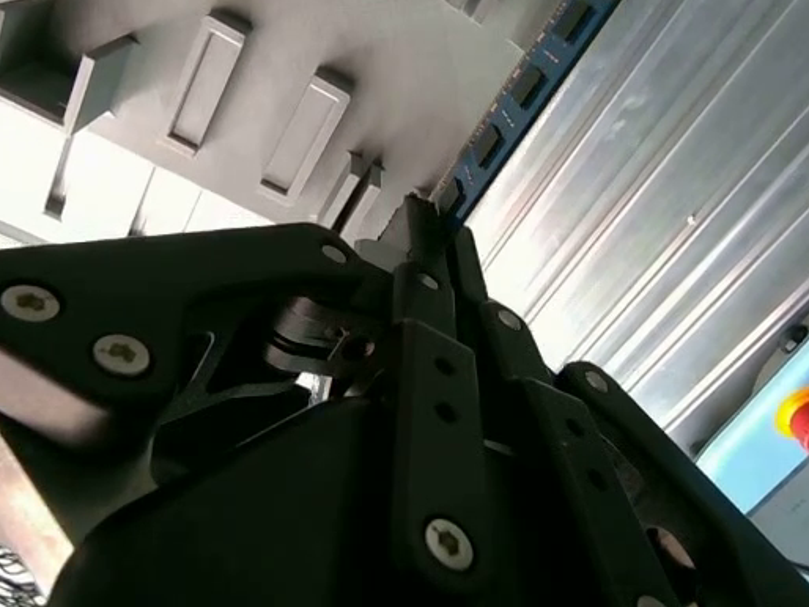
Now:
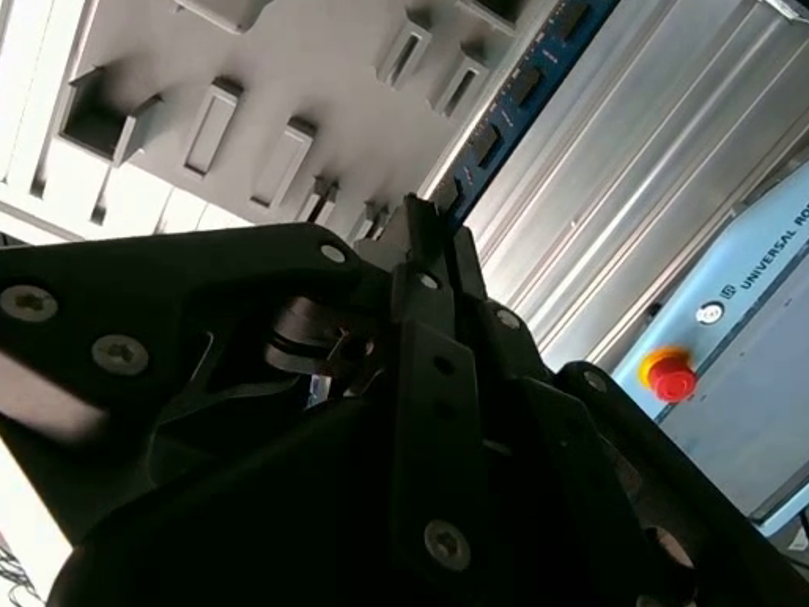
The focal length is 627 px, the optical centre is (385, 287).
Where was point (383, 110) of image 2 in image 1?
[448, 57]
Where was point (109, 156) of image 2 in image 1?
[57, 118]
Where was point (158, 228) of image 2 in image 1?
[136, 224]
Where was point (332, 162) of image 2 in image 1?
[375, 132]
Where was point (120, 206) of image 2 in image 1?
[79, 195]
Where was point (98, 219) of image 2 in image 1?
[54, 211]
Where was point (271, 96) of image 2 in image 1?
[292, 35]
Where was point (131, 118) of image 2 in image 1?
[87, 60]
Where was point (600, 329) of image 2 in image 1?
[714, 356]
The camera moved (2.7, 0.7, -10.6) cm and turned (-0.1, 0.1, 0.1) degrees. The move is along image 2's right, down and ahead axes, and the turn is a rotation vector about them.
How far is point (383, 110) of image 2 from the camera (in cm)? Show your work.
Match in image 1: (448, 57)
Lens distortion: small
Corrected for the turn = (448, 57) rotated by (0.1, -0.1, -0.1) degrees = (447, 56)
Parallax in x = 447 - 383 = 64 px
Pixels from centre = 447 - 385 = 62 px
Depth = (focal length * move right - pixels from centre * move ahead) / parallax = (627 * 2.7 - 62 * (-10.6)) / 64 = (1692.9 - (-657.2)) / 64 = 2350.1 / 64 = 36.7 cm
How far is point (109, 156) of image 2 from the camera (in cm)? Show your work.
Match in image 1: (57, 118)
Lens distortion: small
Corrected for the turn = (57, 118) rotated by (0.1, -0.1, -0.1) degrees = (55, 117)
Parallax in x = 55 - 109 = -54 px
Pixels from centre = 55 - 385 = -330 px
Depth = (focal length * move right - pixels from centre * move ahead) / parallax = (627 * 2.7 - (-330) * (-10.6)) / (-54) = (1692.9 - 3498) / (-54) = -1805.1 / (-54) = 33.4 cm
